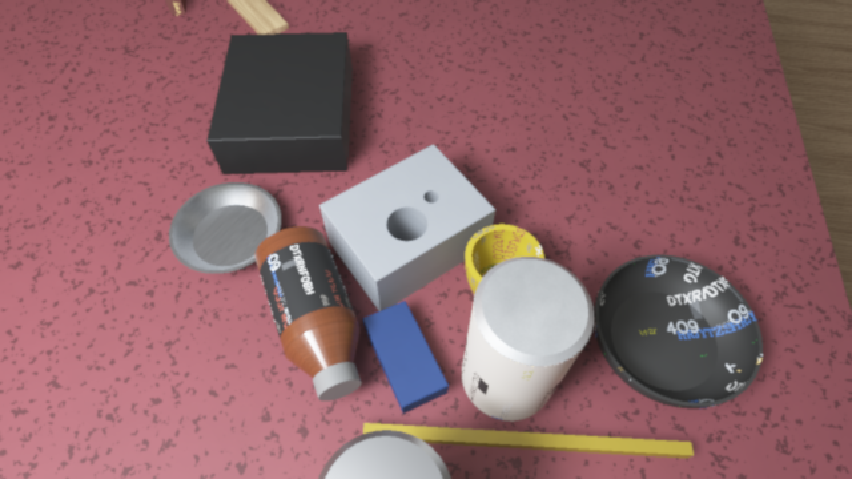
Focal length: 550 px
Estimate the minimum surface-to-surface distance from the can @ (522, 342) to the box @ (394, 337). 1.2 cm
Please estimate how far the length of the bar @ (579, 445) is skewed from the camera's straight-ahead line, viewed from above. 87 deg
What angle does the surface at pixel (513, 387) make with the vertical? 0 deg
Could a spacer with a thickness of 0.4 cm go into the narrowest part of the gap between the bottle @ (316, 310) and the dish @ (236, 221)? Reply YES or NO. YES
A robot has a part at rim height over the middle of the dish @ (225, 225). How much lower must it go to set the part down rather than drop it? 1.4 cm
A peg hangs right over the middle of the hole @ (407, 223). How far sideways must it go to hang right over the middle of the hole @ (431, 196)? 3.1 cm
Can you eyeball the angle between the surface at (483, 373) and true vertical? 0 deg
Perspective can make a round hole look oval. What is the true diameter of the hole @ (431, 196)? 1.2 cm
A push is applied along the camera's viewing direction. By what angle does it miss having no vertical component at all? 58 deg
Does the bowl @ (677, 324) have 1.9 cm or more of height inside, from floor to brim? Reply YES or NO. YES
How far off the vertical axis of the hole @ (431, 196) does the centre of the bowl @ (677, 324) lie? 20.0 cm
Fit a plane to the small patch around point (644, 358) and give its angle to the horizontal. 0 deg
